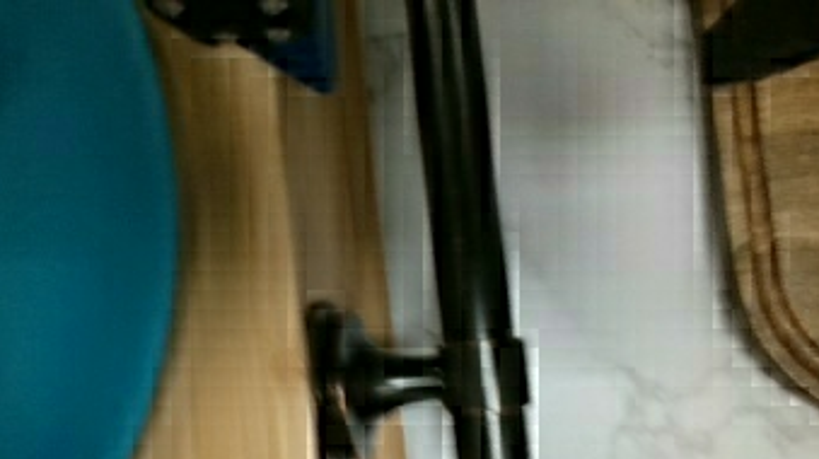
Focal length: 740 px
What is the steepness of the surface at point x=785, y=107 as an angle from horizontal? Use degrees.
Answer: 1
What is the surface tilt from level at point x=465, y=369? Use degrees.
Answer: 8
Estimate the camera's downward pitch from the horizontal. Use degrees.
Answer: 78
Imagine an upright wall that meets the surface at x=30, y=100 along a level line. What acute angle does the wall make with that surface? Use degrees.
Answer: 81
